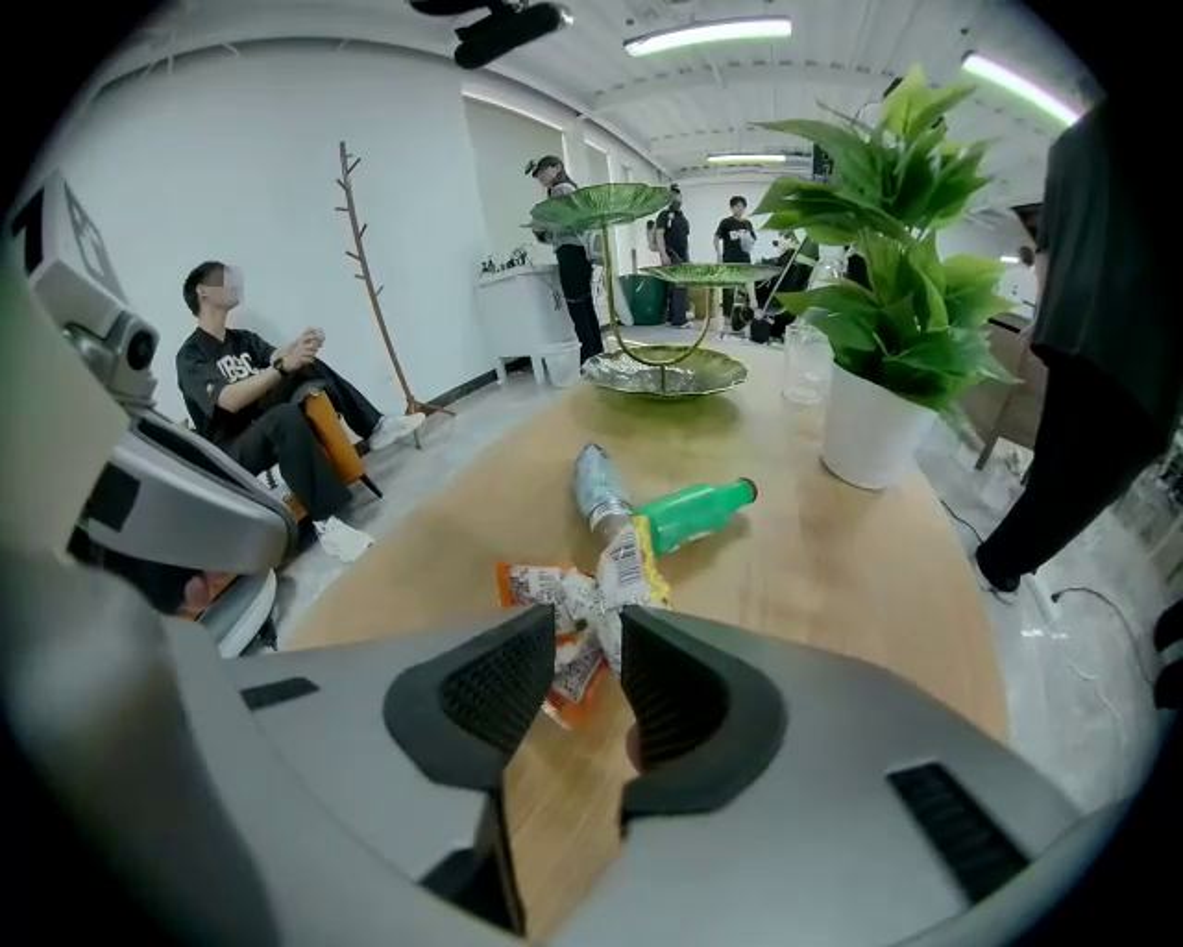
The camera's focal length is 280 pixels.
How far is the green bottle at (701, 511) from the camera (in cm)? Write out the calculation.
True size ≈ 3.2 cm
Edges: (691, 487), (710, 531)
Size in pixels = √((710 − 691)² + (531 − 487)²) = 48 px
Distance = focal length × true size / size in pixels = 280 × 3.2 / 48 = 18.7 cm
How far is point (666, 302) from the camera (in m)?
3.222
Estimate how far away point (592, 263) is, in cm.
158.8
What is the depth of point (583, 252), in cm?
152.2
